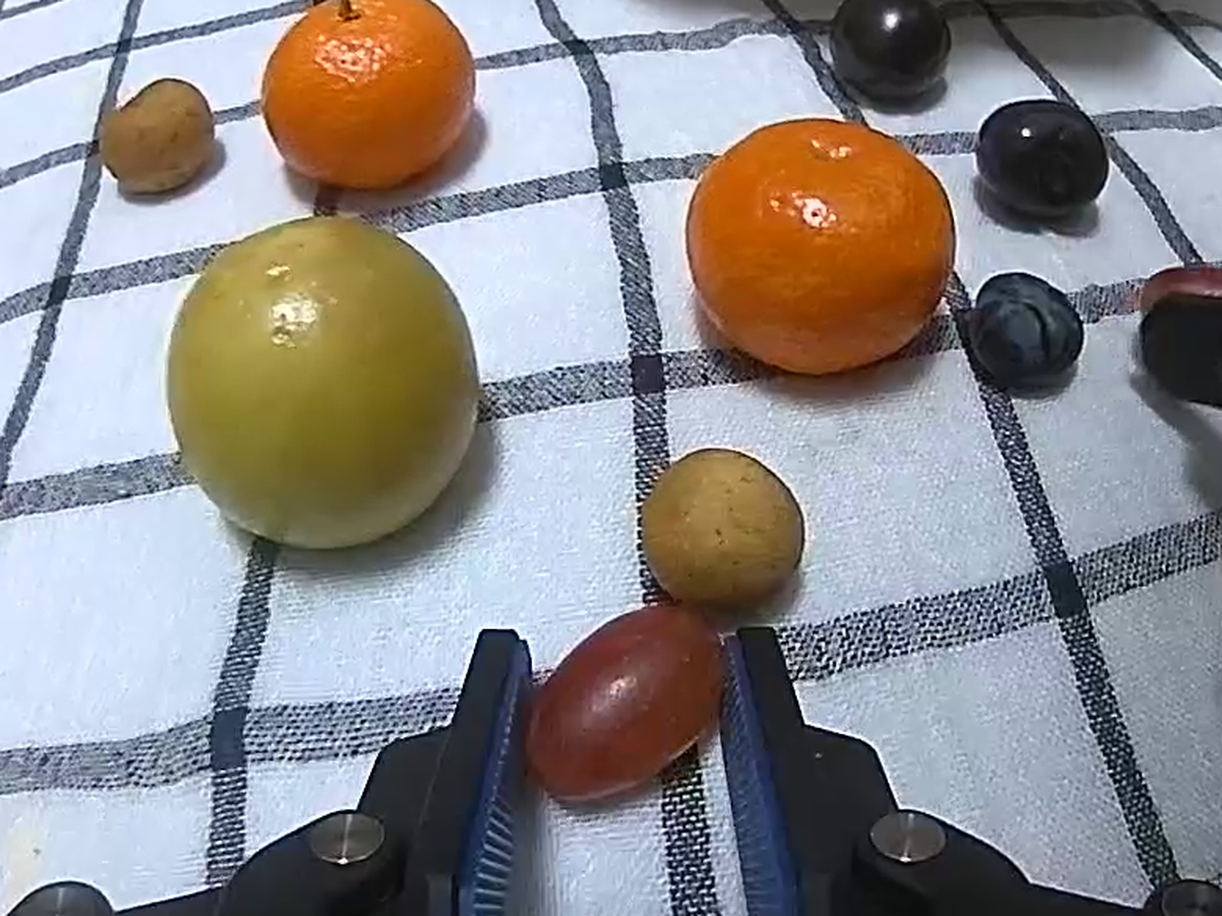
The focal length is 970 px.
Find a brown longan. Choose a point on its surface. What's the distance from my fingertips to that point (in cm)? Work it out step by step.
Where the fingertips would meet: pixel (621, 666), depth ≈ 13.1 cm
Brown longan: pixel (723, 532), depth ≈ 12.5 cm
Ahead = object depth − fingertip depth = 12.5 − 13.1 = -0.6 cm
Right of the fingertips ≈ 1.3 cm
Down from the fingertips ≈ -1.9 cm
Distance = √(ahead² + right² + down²) = √((-0.6)² + 1.3² + (-1.9)²) = 2.4 cm
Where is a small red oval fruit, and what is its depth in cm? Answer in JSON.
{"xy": [621, 728], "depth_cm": 11.0}
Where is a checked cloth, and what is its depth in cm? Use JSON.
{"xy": [10, 759], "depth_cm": 12.0}
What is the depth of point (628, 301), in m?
0.17
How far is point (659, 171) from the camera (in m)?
0.20
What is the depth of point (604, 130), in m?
0.21
